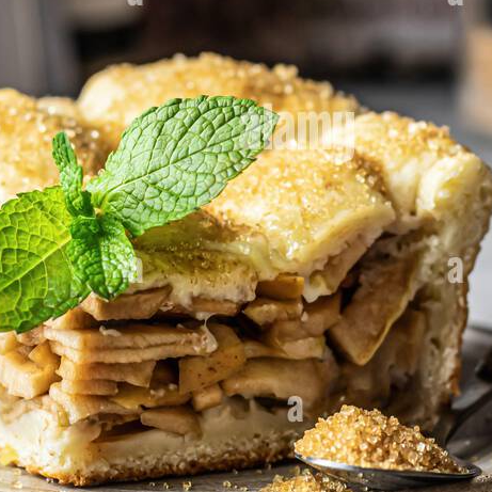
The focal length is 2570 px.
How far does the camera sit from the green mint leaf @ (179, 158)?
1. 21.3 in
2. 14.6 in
1
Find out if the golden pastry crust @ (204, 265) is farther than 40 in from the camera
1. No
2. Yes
1
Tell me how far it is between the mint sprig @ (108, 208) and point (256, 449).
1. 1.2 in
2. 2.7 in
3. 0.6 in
2
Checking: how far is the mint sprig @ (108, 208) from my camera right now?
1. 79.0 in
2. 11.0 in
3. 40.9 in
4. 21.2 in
4
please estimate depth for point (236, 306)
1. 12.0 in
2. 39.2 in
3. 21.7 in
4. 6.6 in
3
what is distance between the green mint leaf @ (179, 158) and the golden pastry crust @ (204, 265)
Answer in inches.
0.9 in.
